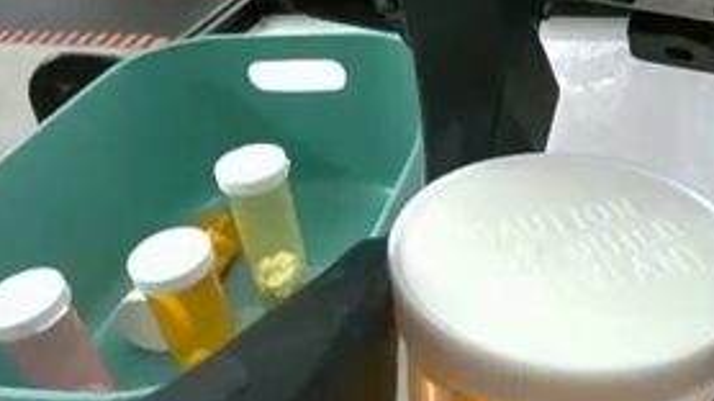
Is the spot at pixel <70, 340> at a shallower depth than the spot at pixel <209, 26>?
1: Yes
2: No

1

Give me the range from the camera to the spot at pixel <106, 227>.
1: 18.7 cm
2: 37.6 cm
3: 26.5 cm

2

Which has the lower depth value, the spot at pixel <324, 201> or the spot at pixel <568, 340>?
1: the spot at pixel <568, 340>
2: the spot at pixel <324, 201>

1

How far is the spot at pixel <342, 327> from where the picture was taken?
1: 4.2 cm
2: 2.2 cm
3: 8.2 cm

3

